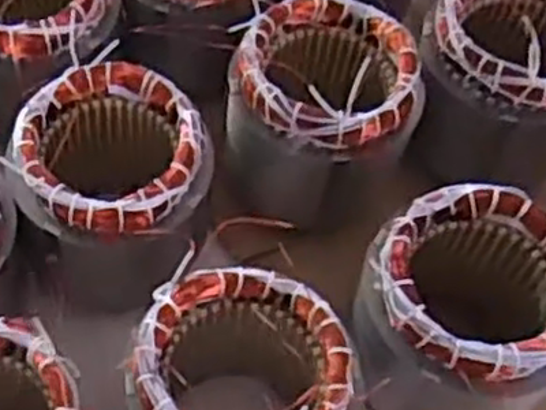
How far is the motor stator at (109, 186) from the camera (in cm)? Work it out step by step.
Edges: (110, 59), (110, 313)
Actual span: about 20.1 cm
Apparent span = 313 - 59 = 254 px
Focal length: about 890 px
Depth = focal length * actual span / apparent span = 890 * 20.1 / 254 = 70.4 cm
